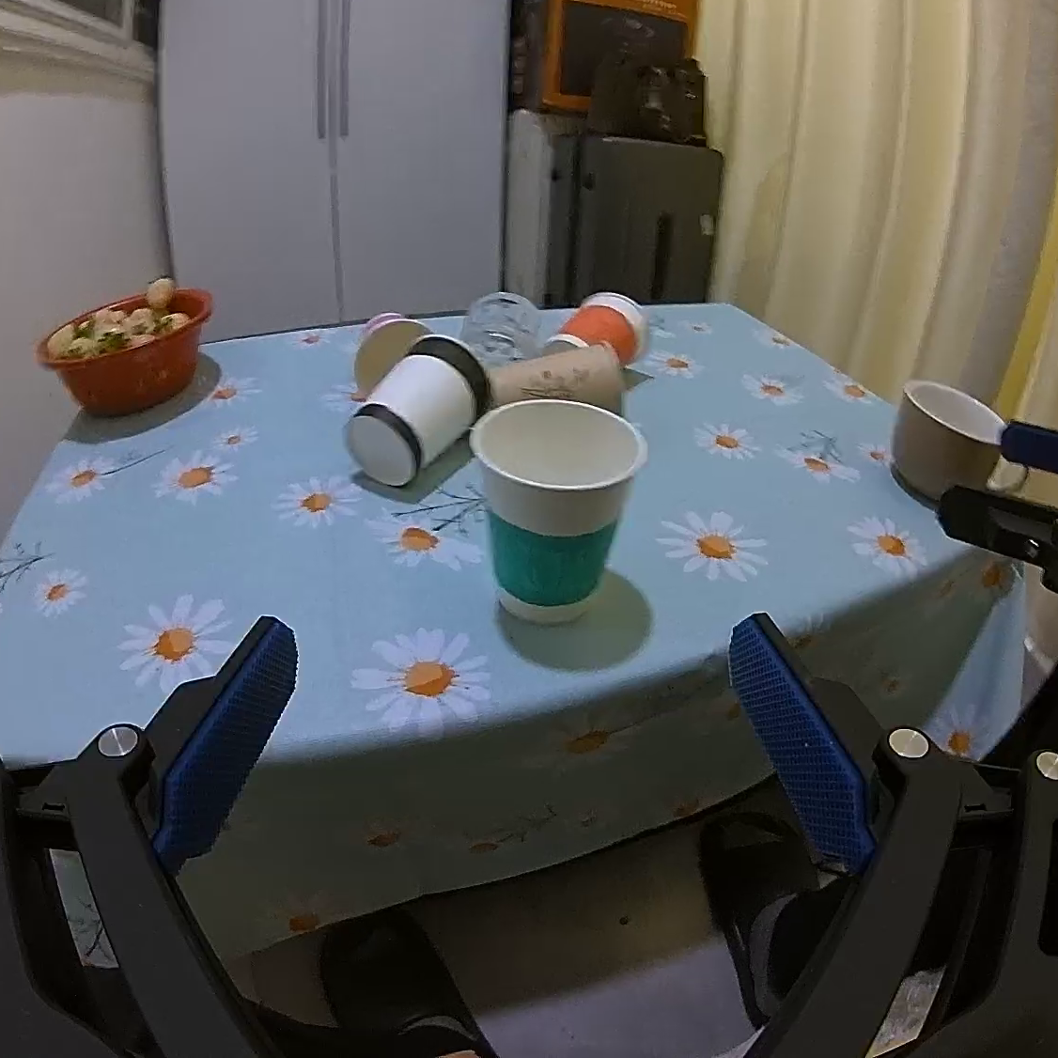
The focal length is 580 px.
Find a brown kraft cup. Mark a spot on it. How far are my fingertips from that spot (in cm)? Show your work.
Where the fingertips would meet: pixel (515, 617), depth ≈ 13.1 cm
Brown kraft cup: pixel (562, 381), depth ≈ 39.5 cm
Ahead = object depth - fingertip depth = 39.5 - 13.1 = 26.4 cm
Right of the fingertips ≈ 3.1 cm
Down from the fingertips ≈ -9.3 cm
Straight-line distance = √(ahead² + right² + down²) = √(26.4² + 3.1² + (-9.3)²) = 28.2 cm
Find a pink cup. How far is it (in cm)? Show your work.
Pixel: (388, 340)
Edges: (353, 373), (410, 317)
Size in the image = √((410 - 353)² + (373 - 317)²) = 80 px
Real size ≈ 6.0 cm
Depth = focal length × real size / size in the image = 580 × 6.0 / 80 = 43.5 cm
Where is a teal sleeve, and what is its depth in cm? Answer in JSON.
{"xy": [553, 567], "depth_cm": 25.3}
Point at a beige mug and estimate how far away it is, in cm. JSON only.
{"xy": [942, 439], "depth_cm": 34.0}
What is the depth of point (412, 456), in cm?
34.8
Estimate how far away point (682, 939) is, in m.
0.43
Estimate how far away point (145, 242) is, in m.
1.25
